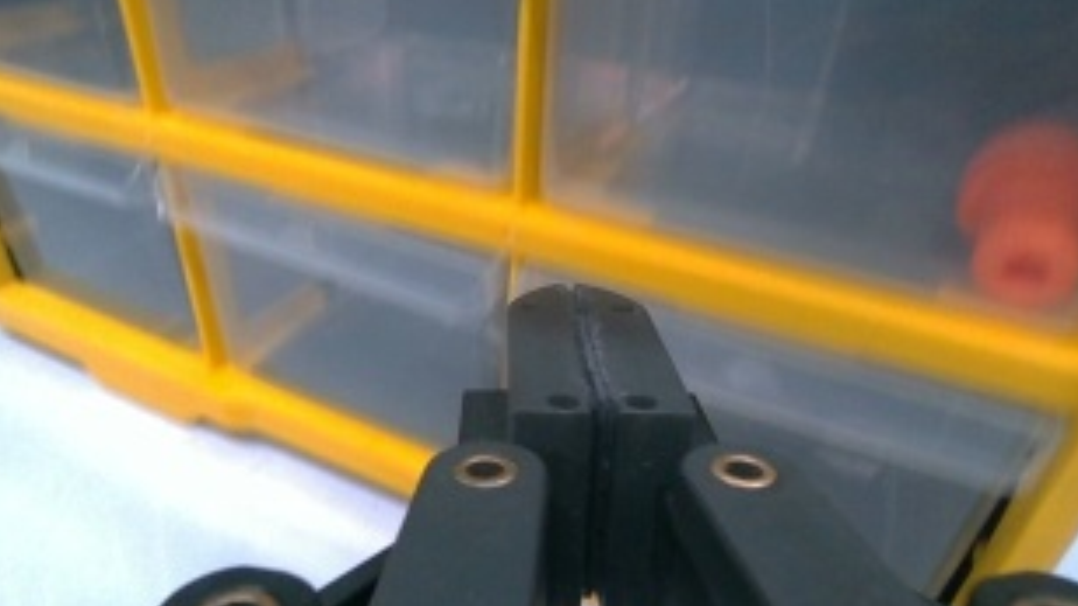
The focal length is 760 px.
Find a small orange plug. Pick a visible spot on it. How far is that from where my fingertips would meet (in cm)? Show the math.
Where the fingertips would meet: at (569, 376), depth ~ 11.2 cm
Small orange plug: at (1034, 190), depth ~ 13.2 cm
Forward = object depth - fingertip depth = 13.2 - 11.2 = 2.0 cm
Right of the fingertips ~ 8.3 cm
Down from the fingertips ~ -3.1 cm
Distance = sqrt(forward**2 + right**2 + down**2) = sqrt(2.0**2 + 8.3**2 + (-3.1)**2) = 9.1 cm
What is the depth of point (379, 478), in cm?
25.4
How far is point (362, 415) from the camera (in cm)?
25.4
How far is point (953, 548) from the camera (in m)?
0.173
